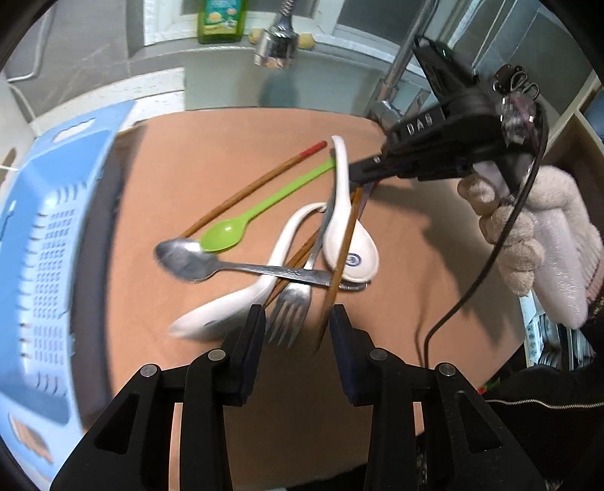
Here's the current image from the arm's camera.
Give me the depth of the spot at column 428, row 138. Give it in m. Tell me briefly. Answer: 0.121 meters or so.
Going by depth from the camera, is the fork the nearer one relative to the spot at column 381, row 135? If something is missing from the image, reply "absent". Answer: yes
Find the real distance, not the image one, between the spot at column 333, row 92 and the green spoon at column 223, row 234. Give it in m. Tell me briefly. If something is missing from the image, reply "absent". Answer: Estimated: 0.322 meters.
Which is the more faraway one, the spot at column 394, row 108 or the spot at column 352, row 319? Tell me briefly. Answer: I think the spot at column 394, row 108.
Let me know the depth of the steel spoon at column 189, row 261. Give it in m. Tell me briefly. If something is missing from the image, reply "absent". Answer: Estimated at 0.166 meters.
